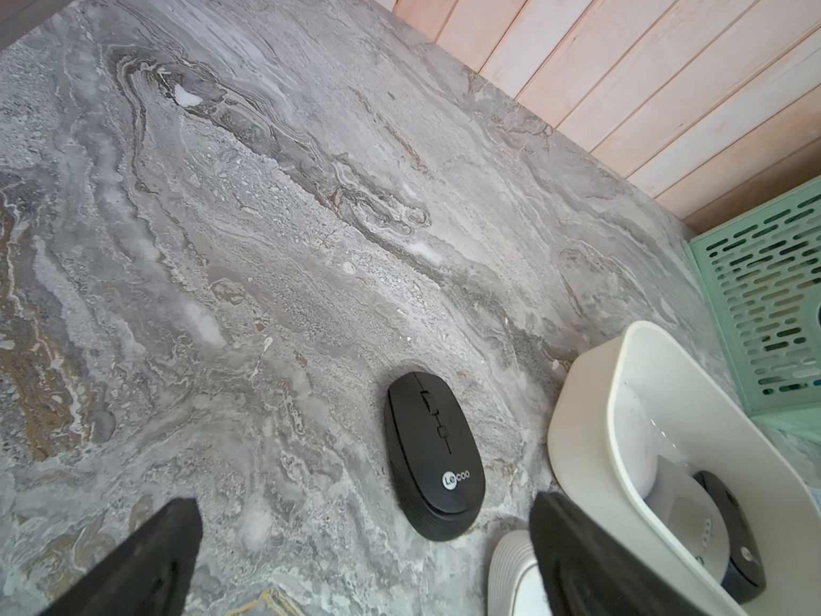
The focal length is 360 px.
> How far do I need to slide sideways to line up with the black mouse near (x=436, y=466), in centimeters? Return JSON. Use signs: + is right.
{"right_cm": 4.2}
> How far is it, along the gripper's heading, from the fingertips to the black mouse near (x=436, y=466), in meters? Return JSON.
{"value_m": 0.085}
